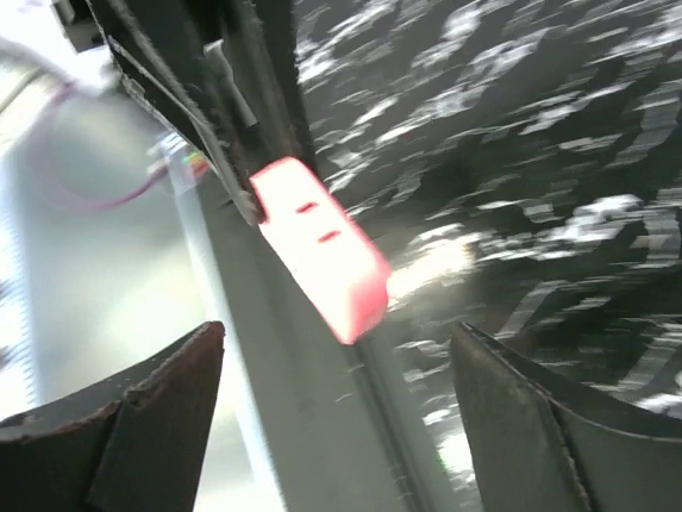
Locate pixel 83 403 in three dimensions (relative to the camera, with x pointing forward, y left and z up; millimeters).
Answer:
(83, 47, -27)

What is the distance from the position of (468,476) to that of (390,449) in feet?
0.210

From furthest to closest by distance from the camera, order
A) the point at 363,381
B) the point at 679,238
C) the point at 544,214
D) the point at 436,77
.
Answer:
the point at 436,77 → the point at 363,381 → the point at 544,214 → the point at 679,238

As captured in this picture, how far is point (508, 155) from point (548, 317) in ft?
0.439

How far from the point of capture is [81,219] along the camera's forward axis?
642mm

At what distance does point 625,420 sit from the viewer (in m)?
0.069

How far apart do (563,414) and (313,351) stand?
363mm

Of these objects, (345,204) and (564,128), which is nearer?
(564,128)

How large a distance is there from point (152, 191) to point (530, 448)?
1.888 feet

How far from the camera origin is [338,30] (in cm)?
49.1

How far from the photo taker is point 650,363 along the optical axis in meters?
0.307

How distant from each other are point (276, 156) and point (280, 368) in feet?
1.001

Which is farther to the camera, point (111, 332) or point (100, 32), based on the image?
point (111, 332)

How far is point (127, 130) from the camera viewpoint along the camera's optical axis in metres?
0.629

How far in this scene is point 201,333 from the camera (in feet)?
0.429

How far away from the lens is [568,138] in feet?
1.182

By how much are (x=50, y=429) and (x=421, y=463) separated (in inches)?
13.80

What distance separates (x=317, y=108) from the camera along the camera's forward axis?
0.484m

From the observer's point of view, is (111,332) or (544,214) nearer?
(544,214)

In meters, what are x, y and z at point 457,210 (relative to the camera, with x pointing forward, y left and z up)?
(0.391, -0.097, 0.038)

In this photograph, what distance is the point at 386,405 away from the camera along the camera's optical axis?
0.391 meters

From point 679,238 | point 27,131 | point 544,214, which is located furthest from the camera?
point 27,131

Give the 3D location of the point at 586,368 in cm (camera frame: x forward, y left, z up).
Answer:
(32.4, -17.3, -7.9)
